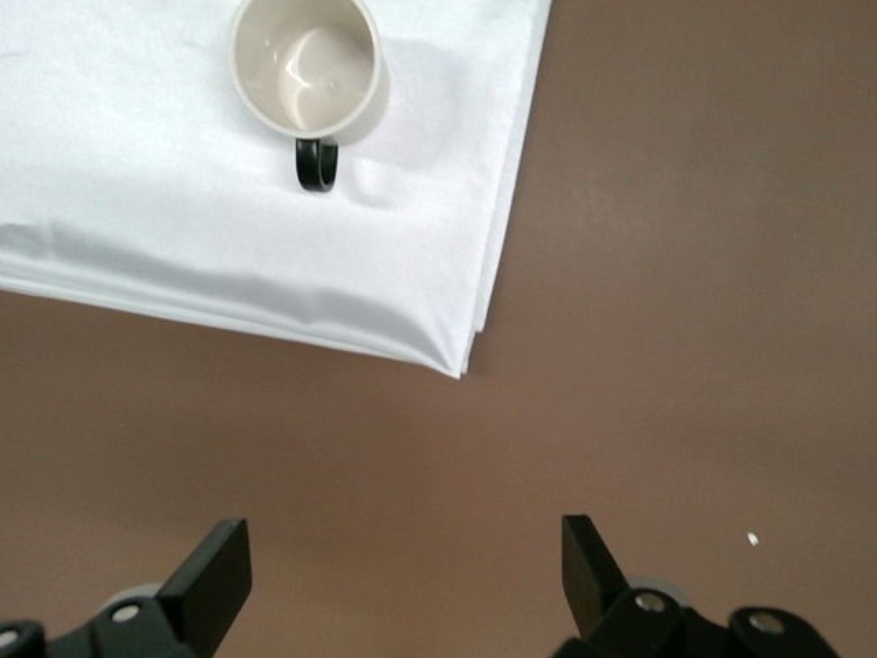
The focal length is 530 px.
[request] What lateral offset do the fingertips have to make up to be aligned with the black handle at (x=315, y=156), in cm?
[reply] left 7.0
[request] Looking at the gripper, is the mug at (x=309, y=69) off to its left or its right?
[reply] left
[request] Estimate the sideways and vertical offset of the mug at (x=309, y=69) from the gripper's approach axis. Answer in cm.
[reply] left 8.8, up 23.1
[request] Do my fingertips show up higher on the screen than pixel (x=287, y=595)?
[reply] yes
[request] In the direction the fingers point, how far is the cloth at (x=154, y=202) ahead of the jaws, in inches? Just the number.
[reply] 10.9
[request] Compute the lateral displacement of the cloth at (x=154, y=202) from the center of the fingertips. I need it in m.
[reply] left 0.217
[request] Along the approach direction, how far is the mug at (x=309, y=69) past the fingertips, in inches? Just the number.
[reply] 10.6
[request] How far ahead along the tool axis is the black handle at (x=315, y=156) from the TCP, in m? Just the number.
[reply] 0.205
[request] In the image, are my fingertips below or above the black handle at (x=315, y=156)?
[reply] below
